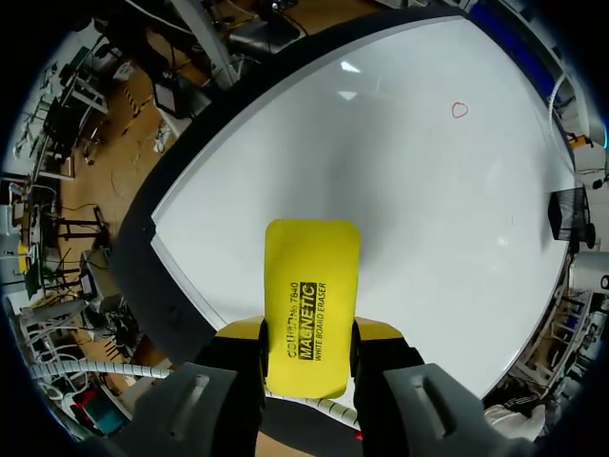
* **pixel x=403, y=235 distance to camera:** 0.17 metres
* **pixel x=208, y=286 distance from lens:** 0.18 metres
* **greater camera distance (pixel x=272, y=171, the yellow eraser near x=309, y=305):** pixel x=272, y=171
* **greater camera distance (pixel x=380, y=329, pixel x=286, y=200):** pixel x=286, y=200
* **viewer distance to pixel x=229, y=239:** 0.18 metres
